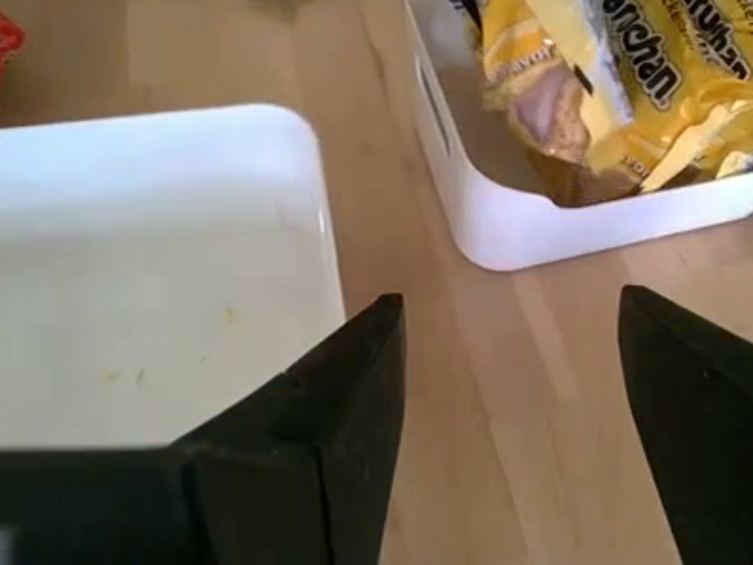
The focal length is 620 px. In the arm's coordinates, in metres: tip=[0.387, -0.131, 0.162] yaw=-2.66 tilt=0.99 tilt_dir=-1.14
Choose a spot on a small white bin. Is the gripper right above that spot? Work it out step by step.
Small white bin: pixel (600, 225)
Going straight down, the gripper lands at: (437, 509)
Gap right in the picture ~ 0.072 m
Gap up in the picture ~ 0.115 m
Picture right, in the arm's axes = (cos(yaw), sin(yaw)) = (cos(-2.66), sin(-2.66)) = (-0.886, -0.463)
Picture up, in the arm's axes = (-sin(yaw), cos(yaw)) = (0.463, -0.886)
Move = gap right * picture right + gap up * picture up = 0.072 * (-0.886, -0.463) + 0.115 * (0.463, -0.886) = (-0.011, -0.135) m
New position = tip + move = (0.387, -0.131) + (-0.011, -0.135) = (0.376, -0.266) m
Length of the move = sqrt((-0.011)**2 + (-0.135)**2) = 0.135 m
Lined up (within 0.02 m)? 0.135 >= 0.02, so no
